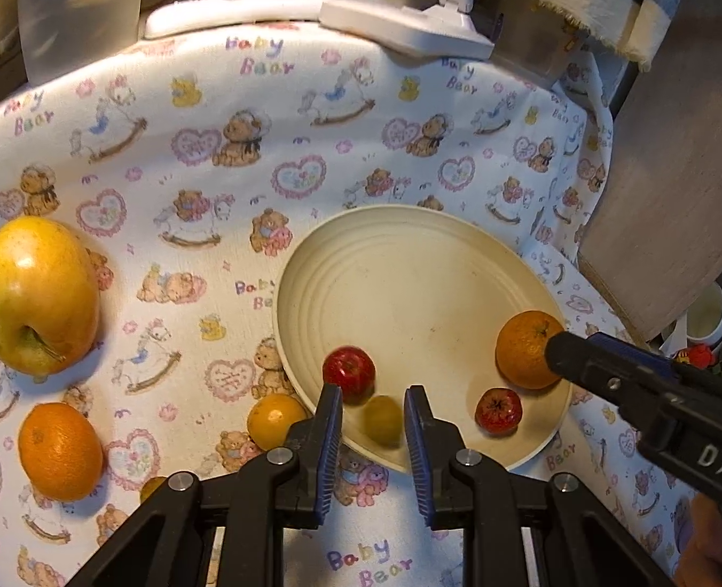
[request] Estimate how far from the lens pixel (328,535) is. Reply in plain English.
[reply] Approximately 12 centimeters.
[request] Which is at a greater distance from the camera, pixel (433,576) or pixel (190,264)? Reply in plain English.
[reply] I think pixel (190,264).
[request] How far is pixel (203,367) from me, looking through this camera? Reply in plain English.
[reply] The depth is 16 centimeters.
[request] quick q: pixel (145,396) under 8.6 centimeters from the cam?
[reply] no
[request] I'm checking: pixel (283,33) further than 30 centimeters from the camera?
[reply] no
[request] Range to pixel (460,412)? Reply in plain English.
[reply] I'd estimate 17 centimeters.
